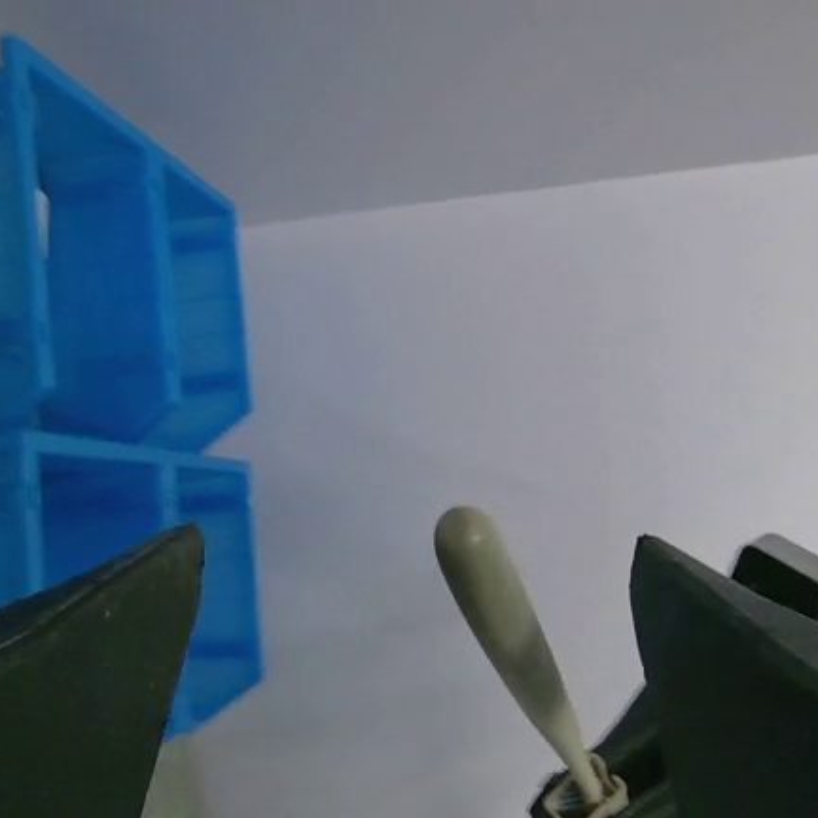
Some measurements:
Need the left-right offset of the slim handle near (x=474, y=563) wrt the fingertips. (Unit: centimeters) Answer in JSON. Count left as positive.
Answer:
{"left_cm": -1.0}
